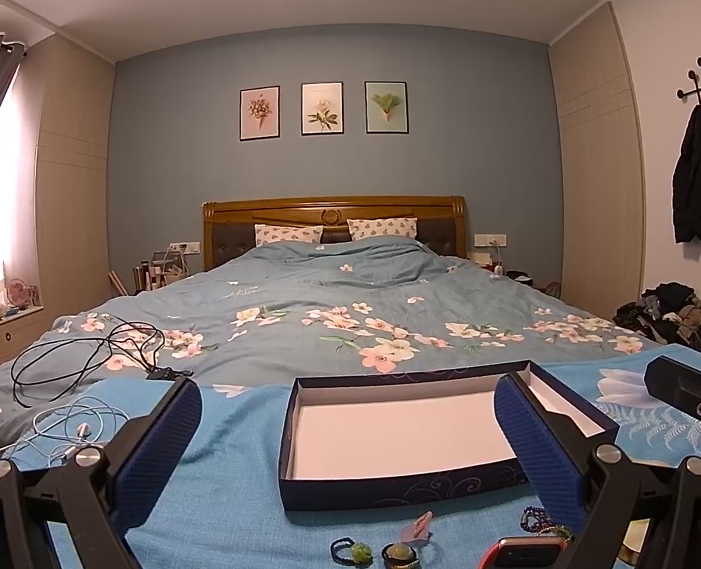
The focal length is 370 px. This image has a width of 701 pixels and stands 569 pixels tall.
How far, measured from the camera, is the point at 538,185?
2.416 meters

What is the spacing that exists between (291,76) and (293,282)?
1752mm

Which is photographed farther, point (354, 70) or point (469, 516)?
point (354, 70)

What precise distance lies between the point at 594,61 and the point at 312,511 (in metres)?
2.762

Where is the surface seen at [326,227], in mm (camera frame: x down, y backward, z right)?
(-372, -2347, -157)

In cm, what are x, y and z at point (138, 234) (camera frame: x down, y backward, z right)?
(-38.4, -248.2, -165.0)

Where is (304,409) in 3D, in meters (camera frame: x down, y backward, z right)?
(0.141, -0.395, -0.051)

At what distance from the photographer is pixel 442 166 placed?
2399 millimetres

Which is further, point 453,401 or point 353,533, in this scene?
point 453,401

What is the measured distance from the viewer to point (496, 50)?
7.353 feet

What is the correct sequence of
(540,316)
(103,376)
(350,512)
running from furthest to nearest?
1. (540,316)
2. (103,376)
3. (350,512)

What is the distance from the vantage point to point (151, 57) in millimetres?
2232

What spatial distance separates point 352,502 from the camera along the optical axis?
234 mm

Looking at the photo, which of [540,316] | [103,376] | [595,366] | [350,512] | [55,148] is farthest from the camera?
[55,148]

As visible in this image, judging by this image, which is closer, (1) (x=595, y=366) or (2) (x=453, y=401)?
(2) (x=453, y=401)

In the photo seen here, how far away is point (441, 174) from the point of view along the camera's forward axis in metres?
2.409

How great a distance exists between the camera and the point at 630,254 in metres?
1.702

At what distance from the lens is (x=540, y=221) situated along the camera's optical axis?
2464 mm

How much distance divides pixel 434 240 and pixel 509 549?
7.456 ft

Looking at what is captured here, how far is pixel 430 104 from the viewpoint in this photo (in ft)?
7.630

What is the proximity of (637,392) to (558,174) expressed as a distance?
2.591 meters

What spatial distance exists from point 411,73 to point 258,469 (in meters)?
2.664

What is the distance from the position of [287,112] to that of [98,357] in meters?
2.149
